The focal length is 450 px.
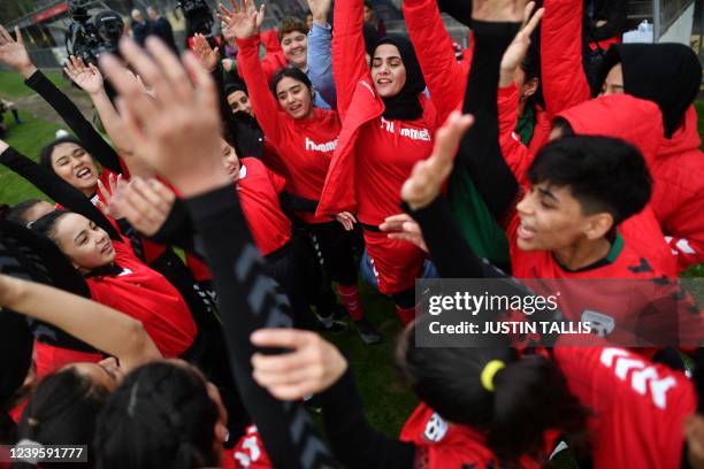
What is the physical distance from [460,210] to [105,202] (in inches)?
87.7

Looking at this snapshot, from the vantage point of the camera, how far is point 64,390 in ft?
4.26

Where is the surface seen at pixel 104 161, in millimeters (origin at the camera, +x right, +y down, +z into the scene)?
(-1687, -497, 3047)

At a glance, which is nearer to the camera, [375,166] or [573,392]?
[573,392]

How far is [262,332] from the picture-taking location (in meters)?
0.90

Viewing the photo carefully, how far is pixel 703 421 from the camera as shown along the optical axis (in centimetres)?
98

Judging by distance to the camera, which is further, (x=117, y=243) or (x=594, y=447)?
(x=117, y=243)

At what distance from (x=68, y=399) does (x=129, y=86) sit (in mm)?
1003

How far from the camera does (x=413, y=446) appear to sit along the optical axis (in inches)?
50.2

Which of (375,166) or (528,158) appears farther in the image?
(375,166)

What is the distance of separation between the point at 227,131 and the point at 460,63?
1.53m

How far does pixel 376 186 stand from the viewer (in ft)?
9.05

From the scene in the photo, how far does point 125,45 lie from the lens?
736 mm

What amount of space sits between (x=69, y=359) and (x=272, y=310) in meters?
1.29

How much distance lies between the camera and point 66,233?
6.79 feet

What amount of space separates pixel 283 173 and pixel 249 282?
2301 mm

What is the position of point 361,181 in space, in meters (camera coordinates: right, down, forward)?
(0.06, -0.33, 2.79)

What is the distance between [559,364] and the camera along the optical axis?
1.31 m

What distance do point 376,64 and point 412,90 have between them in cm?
26

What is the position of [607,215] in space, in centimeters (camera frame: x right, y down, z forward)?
(82, -6, 144)

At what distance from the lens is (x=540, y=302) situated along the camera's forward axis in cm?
158

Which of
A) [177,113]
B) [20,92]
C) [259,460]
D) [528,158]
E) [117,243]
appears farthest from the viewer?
[20,92]

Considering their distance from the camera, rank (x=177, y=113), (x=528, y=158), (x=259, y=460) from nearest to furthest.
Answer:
(x=177, y=113) < (x=259, y=460) < (x=528, y=158)
